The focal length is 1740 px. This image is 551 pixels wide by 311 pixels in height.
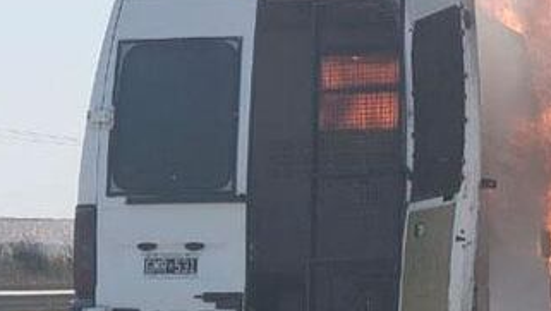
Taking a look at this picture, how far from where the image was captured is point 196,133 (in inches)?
391

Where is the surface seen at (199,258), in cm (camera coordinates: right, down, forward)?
(-42, 58, 980)

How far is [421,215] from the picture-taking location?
31.9 ft

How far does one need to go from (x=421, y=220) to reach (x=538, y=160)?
2.18 metres

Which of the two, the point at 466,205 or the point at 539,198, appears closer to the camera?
the point at 466,205

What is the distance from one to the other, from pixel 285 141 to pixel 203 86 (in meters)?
0.67

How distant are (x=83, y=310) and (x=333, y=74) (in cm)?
200

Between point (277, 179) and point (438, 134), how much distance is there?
1.11 meters

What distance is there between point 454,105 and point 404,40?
54cm

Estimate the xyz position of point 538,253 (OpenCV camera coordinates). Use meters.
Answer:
(1.69, 0.63, 11.14)

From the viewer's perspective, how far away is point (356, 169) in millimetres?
10129

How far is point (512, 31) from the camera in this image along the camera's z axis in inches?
445

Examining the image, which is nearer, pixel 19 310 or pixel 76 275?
pixel 76 275

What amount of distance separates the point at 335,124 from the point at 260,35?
0.70m

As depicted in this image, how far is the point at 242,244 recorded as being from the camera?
32.0 feet

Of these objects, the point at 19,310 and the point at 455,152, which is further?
the point at 19,310

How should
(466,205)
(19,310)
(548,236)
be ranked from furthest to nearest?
1. (19,310)
2. (548,236)
3. (466,205)

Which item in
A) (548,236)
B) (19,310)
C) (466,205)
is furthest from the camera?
(19,310)

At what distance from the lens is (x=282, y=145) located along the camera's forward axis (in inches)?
407

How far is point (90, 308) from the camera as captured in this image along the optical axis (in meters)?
9.87

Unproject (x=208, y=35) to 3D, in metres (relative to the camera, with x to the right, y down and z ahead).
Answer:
(-0.38, -0.69, 10.01)

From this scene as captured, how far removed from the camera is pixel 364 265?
1007 cm

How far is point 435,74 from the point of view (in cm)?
975
